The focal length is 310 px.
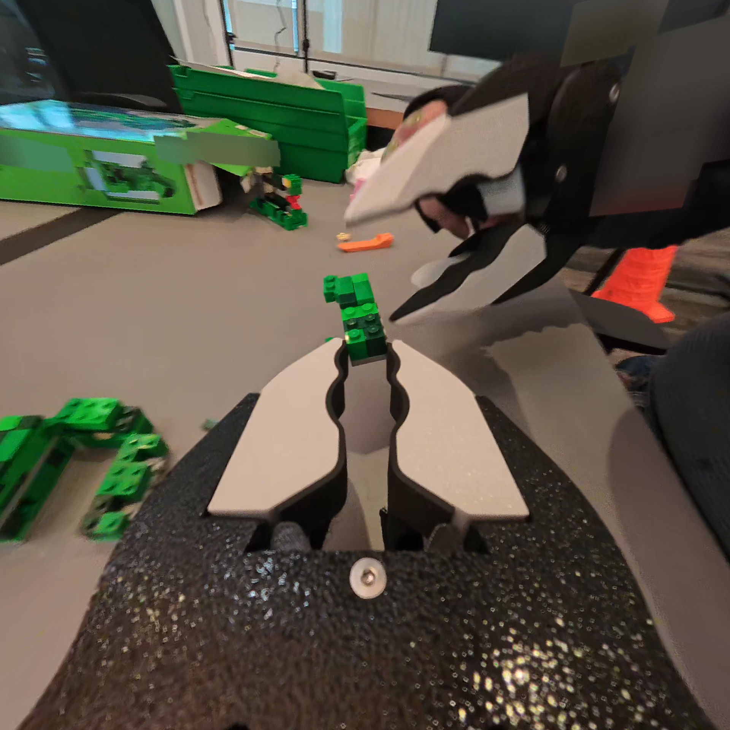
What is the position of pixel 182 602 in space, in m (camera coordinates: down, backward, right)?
(0.036, -0.047, -0.028)

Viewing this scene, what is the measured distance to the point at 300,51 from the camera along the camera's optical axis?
10.233 feet

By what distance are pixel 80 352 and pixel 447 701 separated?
0.287m

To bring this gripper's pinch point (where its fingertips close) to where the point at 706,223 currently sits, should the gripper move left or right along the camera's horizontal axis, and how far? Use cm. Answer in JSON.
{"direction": "right", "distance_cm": 27.1}

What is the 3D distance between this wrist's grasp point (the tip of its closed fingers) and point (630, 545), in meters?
0.179

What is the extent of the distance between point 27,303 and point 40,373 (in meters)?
0.094

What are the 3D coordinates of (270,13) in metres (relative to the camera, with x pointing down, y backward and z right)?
(-3.484, -3.039, -0.937)

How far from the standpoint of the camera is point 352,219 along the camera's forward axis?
12.7 centimetres

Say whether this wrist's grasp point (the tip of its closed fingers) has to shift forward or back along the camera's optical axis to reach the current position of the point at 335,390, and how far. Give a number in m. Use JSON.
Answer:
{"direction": "back", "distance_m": 0.046}

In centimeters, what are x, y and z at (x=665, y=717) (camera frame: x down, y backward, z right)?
(4.5, -3.9, 3.9)

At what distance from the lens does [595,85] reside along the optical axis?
13.6 centimetres

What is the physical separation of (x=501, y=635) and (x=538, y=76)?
0.188 metres

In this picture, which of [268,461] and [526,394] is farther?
[526,394]

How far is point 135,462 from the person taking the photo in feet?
0.518

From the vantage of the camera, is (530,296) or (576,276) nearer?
(530,296)

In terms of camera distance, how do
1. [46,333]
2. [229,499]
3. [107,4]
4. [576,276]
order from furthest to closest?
[576,276], [107,4], [46,333], [229,499]

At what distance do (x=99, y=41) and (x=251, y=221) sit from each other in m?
1.138

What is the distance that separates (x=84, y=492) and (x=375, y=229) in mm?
410

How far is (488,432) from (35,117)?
24.20 inches

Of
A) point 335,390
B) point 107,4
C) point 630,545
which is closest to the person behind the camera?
point 335,390

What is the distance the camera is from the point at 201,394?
8.12 inches

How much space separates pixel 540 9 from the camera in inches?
73.45

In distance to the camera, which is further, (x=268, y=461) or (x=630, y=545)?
(x=630, y=545)

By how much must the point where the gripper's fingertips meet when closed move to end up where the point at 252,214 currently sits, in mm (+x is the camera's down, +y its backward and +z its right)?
(-202, -284, -157)

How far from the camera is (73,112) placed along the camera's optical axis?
409mm

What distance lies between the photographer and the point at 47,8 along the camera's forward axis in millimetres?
817

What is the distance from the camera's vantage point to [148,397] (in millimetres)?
200
